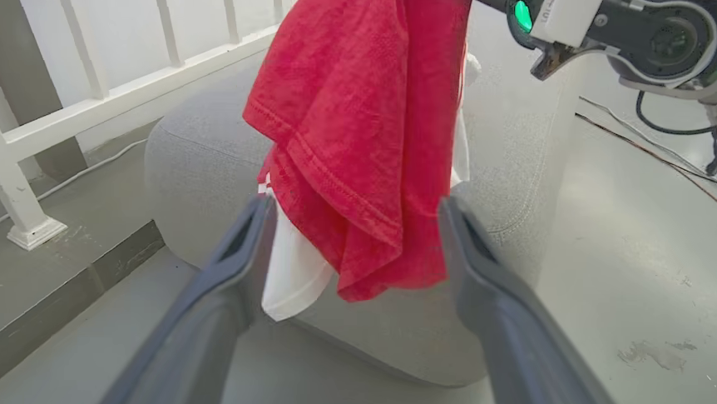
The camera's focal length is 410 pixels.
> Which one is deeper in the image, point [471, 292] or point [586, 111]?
point [586, 111]
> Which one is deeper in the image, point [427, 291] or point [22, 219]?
point [22, 219]
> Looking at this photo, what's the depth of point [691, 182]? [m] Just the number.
1.086
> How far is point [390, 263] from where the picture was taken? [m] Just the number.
0.300
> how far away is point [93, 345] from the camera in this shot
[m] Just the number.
0.613
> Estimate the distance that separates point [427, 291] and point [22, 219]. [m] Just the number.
0.680
